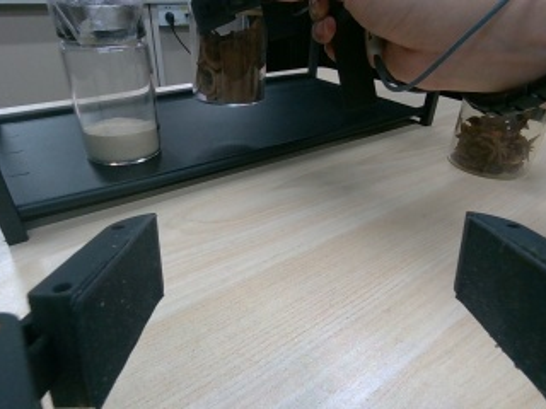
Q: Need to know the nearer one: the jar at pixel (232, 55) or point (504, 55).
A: point (504, 55)
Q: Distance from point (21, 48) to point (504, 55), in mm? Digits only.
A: 1619
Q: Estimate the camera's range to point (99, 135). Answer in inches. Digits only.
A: 10.3
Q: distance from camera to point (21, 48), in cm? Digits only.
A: 133.6
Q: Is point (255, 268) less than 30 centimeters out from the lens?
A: Yes
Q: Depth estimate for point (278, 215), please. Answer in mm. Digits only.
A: 242
